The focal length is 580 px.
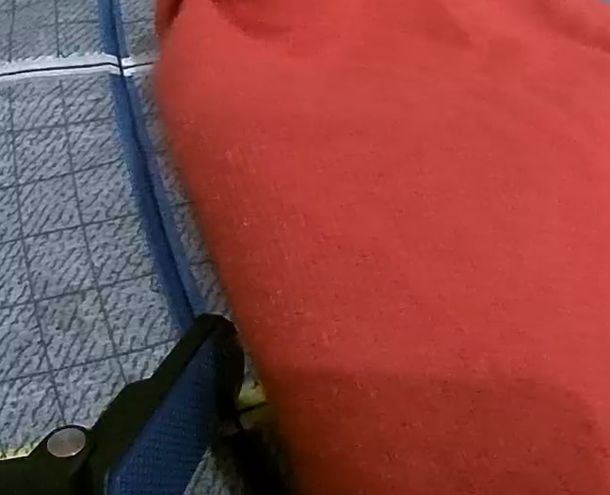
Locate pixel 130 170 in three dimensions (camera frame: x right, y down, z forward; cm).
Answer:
(-4.8, -1.9, 15.3)

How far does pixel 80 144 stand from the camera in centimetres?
15.5

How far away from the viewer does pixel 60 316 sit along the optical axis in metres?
0.130

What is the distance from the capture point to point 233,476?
11.6cm

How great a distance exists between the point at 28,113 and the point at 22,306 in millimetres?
59

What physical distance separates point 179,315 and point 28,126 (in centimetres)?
7.2

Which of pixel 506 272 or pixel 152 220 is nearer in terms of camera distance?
pixel 506 272

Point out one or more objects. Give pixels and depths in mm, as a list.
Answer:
- red knitted garment (507, 232): 103 mm

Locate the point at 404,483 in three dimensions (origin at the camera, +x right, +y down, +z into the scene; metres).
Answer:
(0.013, 0.037, 0.084)

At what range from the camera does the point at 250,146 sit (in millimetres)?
115

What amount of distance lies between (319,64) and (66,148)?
0.246 feet

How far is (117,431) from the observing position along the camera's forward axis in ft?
0.271

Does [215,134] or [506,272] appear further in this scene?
[215,134]

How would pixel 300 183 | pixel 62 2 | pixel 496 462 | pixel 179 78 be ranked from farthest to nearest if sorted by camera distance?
pixel 62 2 → pixel 179 78 → pixel 300 183 → pixel 496 462

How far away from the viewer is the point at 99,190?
14.9 centimetres

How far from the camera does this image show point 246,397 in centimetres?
11.7

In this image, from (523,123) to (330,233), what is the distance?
0.175ft

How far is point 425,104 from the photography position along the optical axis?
12.3cm
